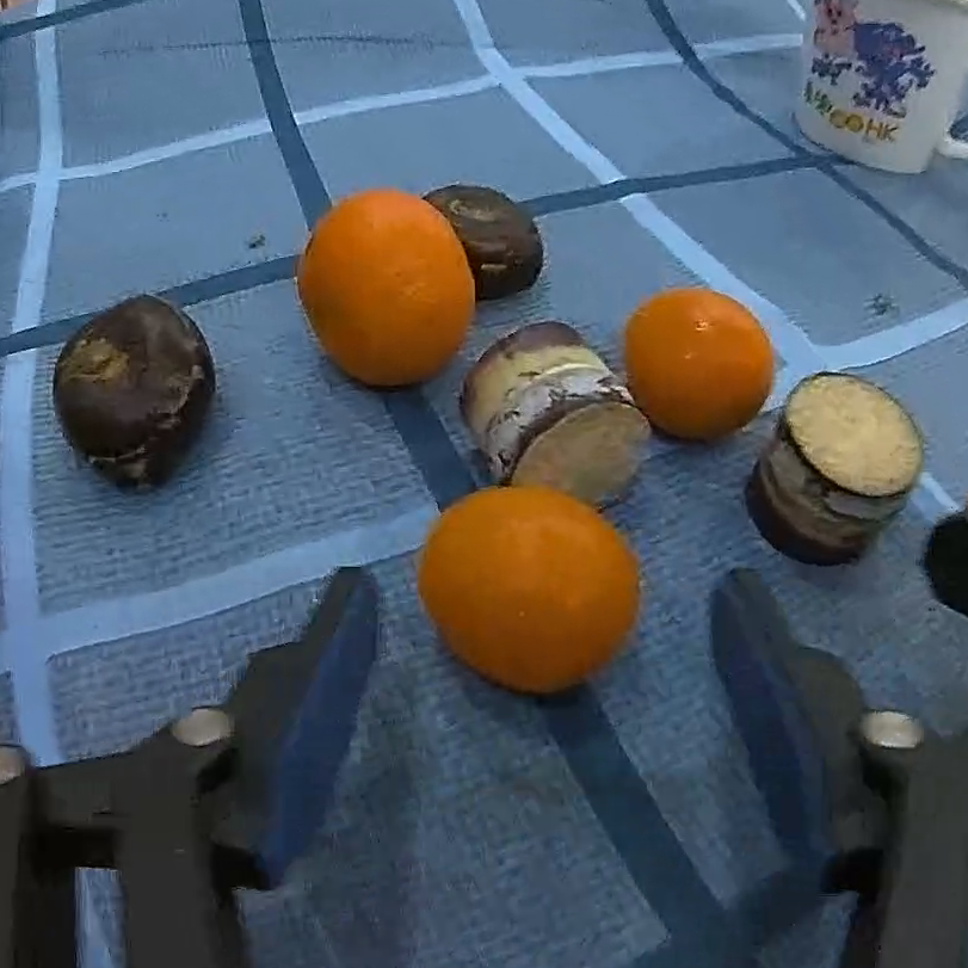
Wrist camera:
**Suppose a light puff of air blows the round orange fruit at pixel (383, 281) slightly toward the camera's left. Do the round orange fruit at pixel (383, 281) and the cut stub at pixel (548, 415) end up closer together or further apart?**
further apart

**Suppose you stand behind the camera facing the same way. Which shoulder, left or right, is the white printed mug closer to?**
right

**Is the white printed mug's center x pixel coordinate greater than the round orange fruit at pixel (383, 281)'s?**
yes

**If this photo were turned upside down, which would then appear higher in it: the round orange fruit at pixel (383, 281) or the white printed mug?**
the round orange fruit

**If a loop walks image rows from top to bottom, which of the white printed mug or the round orange fruit at pixel (383, 281) does it hit first?**
the white printed mug

**A gripper starting at the camera moves straight at a fixed speed. Which of the white printed mug or the cut stub takes more time to reach?**
the white printed mug

